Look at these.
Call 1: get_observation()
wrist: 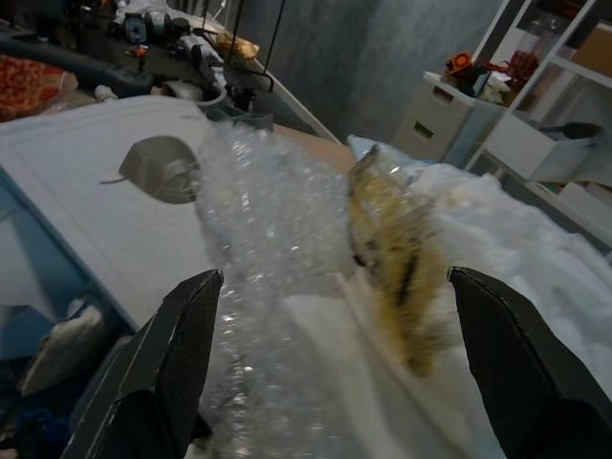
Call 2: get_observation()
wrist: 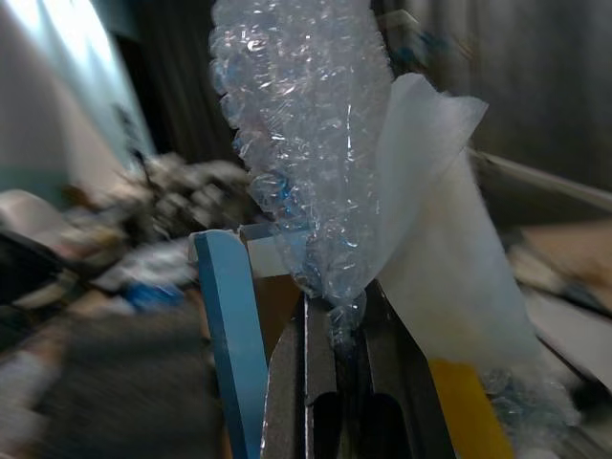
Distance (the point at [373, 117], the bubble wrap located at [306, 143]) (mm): 20
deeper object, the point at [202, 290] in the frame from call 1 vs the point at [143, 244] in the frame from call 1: point at [143, 244] in the frame from call 1
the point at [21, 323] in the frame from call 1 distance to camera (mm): 134
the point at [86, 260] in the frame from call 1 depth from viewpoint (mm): 126
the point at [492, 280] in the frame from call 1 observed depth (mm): 98
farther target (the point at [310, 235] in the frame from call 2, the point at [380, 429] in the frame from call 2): point at [310, 235] in the frame from call 2
